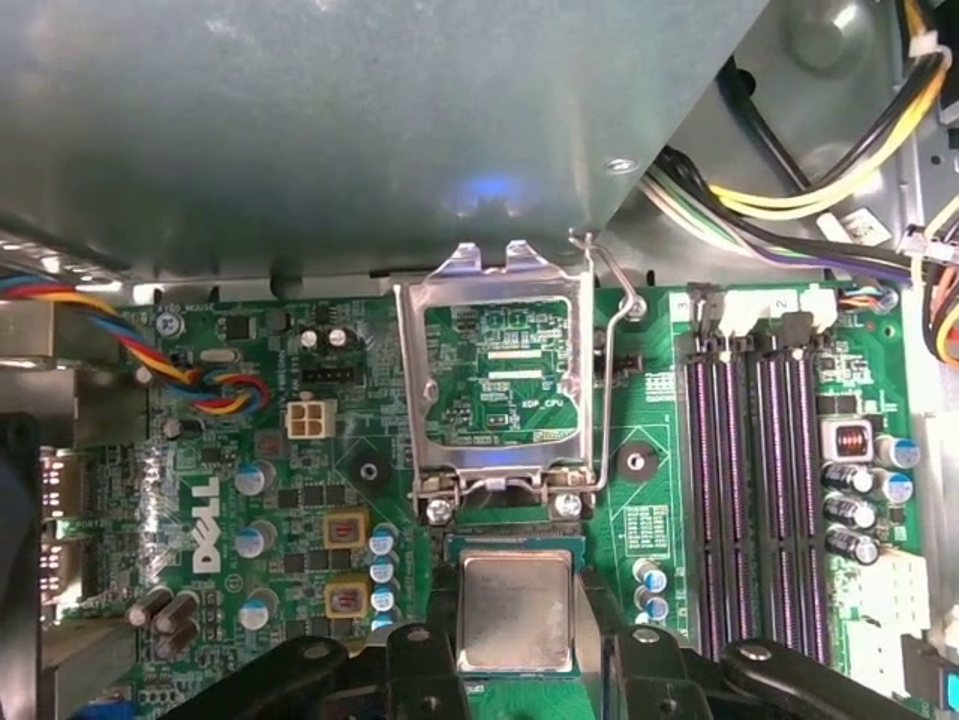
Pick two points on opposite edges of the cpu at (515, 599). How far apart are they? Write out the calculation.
True size ≈ 3.4 cm
Edges: (515, 549), (515, 675)
Size in pixels = 675 - 549 = 126 px
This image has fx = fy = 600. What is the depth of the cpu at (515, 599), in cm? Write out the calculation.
Depth = focal length · true size / size in pixels = 600 · 3.4 / 126 = 16.2 cm
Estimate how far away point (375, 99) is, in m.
0.077
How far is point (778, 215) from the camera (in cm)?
14.4
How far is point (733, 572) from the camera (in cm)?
16.0
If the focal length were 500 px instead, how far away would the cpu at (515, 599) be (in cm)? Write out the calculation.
Depth = focal length · true size / size in pixels = 500 · 3.4 / 126 = 13.5 cm
